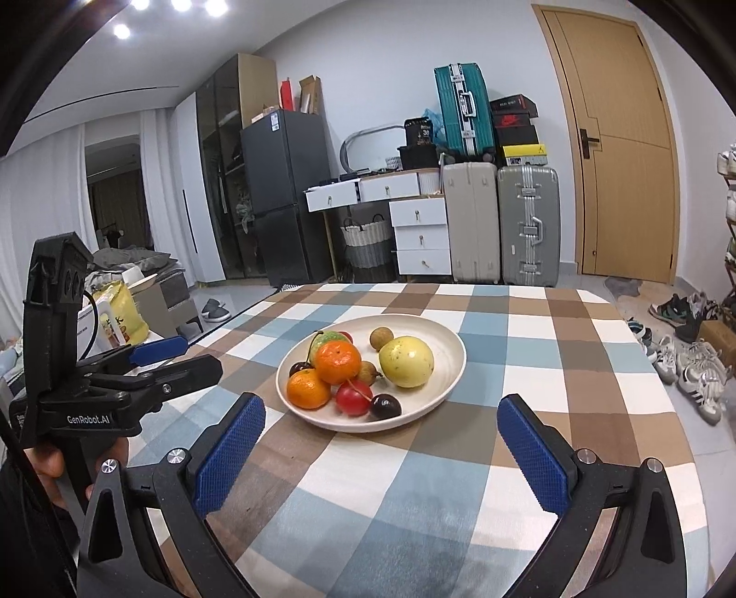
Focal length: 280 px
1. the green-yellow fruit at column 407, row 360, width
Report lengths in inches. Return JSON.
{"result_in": 2.2}
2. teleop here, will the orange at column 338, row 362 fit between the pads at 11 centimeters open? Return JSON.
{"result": true}
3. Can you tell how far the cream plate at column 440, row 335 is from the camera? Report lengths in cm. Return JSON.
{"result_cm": 38.5}
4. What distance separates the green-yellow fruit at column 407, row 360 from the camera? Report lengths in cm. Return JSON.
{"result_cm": 28.7}
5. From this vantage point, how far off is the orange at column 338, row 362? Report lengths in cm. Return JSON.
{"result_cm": 29.4}
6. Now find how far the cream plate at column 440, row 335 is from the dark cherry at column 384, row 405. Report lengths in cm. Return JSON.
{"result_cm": 15.8}
